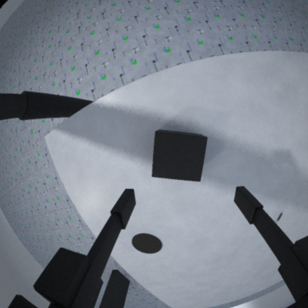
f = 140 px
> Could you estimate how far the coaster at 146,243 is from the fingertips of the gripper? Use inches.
About 12.5 in
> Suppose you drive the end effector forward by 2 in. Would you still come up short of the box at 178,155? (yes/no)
Yes
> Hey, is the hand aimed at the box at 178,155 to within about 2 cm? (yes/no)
Yes
